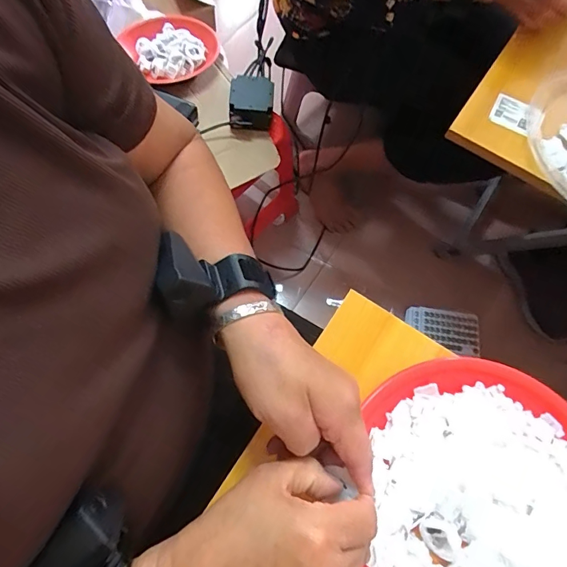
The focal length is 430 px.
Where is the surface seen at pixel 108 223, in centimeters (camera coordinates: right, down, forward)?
(-9.6, -3.3, 23.6)

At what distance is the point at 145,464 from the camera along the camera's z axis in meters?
0.28

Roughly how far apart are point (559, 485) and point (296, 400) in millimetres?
244

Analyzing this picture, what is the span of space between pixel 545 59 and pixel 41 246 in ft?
2.14

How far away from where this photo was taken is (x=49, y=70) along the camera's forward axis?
22.1 centimetres

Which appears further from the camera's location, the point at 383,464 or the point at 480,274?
the point at 480,274

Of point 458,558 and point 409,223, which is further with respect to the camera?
point 409,223

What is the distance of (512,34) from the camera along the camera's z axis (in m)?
0.56

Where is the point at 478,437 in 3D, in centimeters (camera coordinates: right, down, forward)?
(16.1, 12.8, 35.6)

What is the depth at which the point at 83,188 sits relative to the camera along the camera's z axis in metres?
0.23

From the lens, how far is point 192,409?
1.095ft

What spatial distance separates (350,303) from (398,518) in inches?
7.19

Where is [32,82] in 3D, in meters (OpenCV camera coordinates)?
(-0.123, -0.099, 0.211)

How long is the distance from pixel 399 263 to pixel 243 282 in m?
0.93

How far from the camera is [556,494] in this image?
33.6cm

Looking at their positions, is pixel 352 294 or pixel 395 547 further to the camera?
pixel 352 294

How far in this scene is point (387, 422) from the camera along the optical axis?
0.36 m

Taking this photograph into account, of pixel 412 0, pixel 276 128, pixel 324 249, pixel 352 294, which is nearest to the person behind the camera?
pixel 352 294

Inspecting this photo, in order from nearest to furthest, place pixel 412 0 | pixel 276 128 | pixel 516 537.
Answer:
pixel 516 537 → pixel 412 0 → pixel 276 128

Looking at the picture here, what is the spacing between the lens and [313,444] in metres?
0.27

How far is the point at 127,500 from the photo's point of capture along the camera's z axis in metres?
0.27

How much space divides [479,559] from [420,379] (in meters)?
0.13
